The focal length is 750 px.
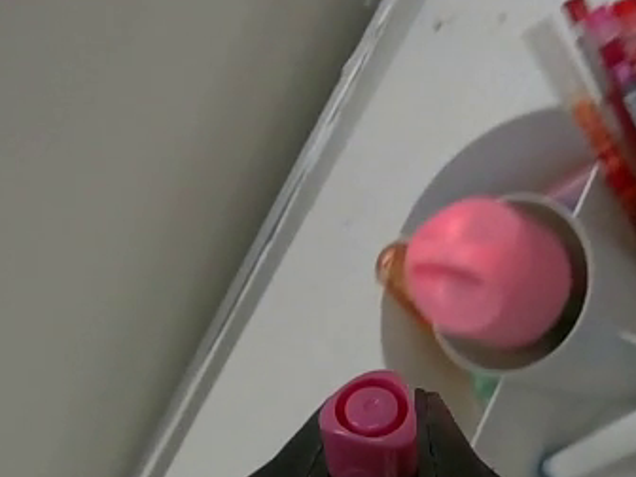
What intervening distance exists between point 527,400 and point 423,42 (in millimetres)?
268

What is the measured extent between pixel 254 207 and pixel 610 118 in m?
0.347

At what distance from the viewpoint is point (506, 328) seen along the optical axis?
0.217m

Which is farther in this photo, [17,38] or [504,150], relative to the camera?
[17,38]

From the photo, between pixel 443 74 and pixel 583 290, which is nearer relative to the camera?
pixel 583 290

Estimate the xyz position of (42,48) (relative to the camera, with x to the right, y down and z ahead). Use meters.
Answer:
(-0.142, -0.098, 0.421)

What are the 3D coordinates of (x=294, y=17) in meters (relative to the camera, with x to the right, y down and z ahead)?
(-0.014, -0.142, 0.508)

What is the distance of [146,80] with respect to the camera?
0.464 m

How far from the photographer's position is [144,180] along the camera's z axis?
19.37 inches

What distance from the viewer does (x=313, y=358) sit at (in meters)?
0.463

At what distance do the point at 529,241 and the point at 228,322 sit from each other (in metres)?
0.353

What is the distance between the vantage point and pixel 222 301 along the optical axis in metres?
0.569

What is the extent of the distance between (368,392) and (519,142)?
206 mm

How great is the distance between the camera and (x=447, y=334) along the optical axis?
0.248 meters

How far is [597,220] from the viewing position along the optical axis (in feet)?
0.770

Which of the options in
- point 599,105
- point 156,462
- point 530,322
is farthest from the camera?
point 156,462

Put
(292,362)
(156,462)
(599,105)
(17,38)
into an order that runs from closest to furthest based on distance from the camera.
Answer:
(599,105) → (17,38) → (292,362) → (156,462)

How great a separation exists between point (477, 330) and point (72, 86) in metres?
0.305

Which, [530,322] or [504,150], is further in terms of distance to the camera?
[504,150]

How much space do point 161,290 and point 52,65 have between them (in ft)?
0.563

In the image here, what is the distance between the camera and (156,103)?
0.473 metres

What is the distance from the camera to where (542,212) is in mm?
238

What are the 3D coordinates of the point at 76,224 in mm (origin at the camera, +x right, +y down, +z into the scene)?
(-145, -7, 477)
